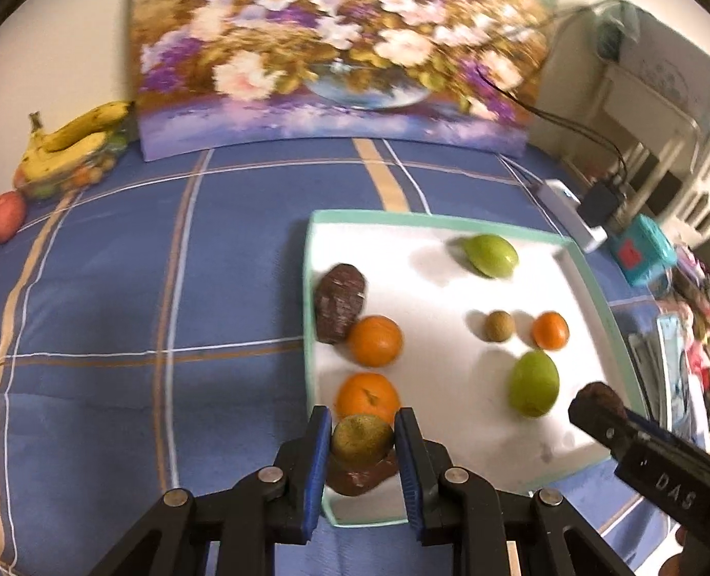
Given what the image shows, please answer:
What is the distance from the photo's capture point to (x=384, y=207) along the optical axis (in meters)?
0.306

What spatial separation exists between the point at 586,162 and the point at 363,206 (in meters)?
0.570

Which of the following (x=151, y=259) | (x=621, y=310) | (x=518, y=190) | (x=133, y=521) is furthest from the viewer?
(x=518, y=190)

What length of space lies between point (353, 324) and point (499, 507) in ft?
0.535

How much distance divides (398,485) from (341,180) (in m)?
0.295

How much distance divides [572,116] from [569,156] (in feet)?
0.312

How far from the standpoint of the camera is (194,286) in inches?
9.23

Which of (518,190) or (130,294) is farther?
(518,190)

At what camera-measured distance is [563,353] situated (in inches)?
9.47

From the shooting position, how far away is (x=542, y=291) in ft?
0.922

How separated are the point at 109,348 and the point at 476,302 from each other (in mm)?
310

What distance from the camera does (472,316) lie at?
24.9 cm

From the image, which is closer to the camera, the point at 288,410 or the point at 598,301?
the point at 288,410

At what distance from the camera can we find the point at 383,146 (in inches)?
15.74

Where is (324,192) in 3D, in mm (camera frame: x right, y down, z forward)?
(-32, -100, 315)

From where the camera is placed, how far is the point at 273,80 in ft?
1.070

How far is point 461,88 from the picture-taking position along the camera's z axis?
372 millimetres

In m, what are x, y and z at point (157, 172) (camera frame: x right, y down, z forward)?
(-0.250, -0.158, 0.327)

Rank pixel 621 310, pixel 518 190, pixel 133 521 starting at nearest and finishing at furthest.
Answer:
1. pixel 133 521
2. pixel 621 310
3. pixel 518 190

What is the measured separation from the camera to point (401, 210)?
30.7 centimetres

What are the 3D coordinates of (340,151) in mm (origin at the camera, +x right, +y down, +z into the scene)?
(-18, -175, 375)

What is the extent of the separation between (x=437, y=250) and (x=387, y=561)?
25.9 centimetres

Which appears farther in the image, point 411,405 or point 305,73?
point 305,73
